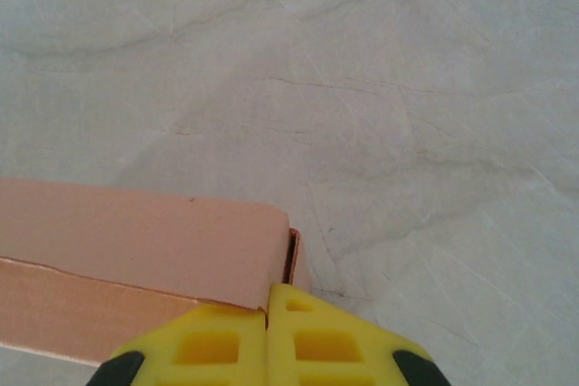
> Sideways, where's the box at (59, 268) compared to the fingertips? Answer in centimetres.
left: 4.8
